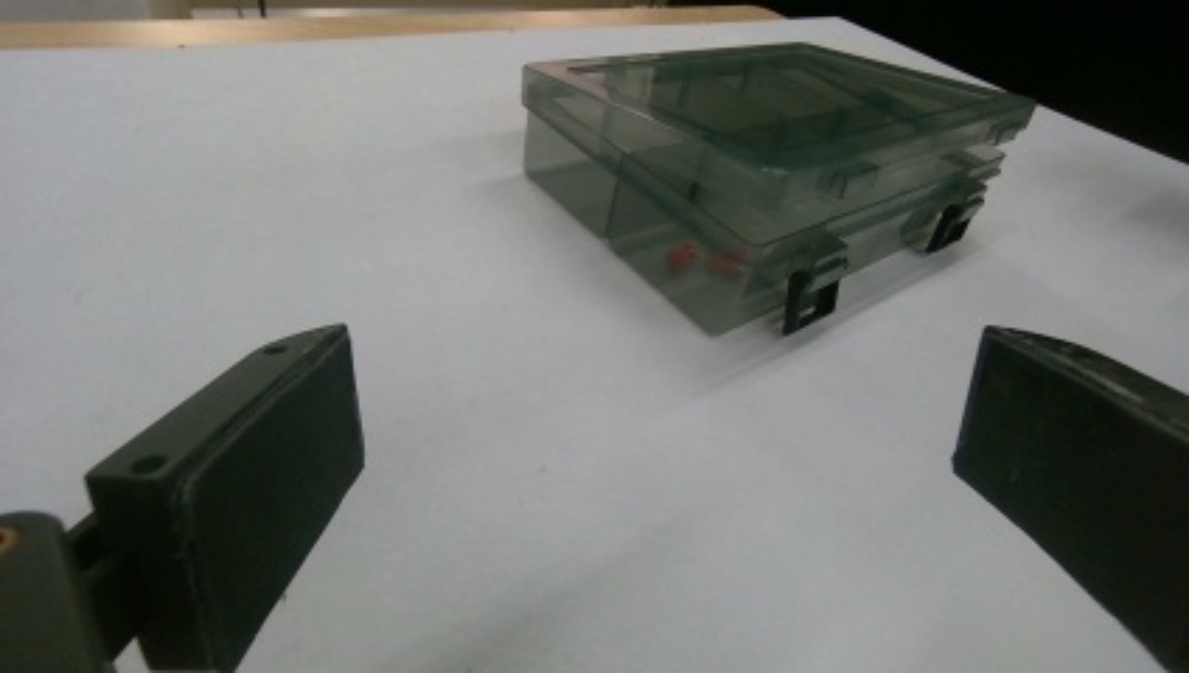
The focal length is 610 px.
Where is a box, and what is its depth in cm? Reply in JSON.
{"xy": [764, 175], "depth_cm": 19.0}
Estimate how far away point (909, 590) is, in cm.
15.6
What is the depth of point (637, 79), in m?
0.273
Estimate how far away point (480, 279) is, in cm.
21.9
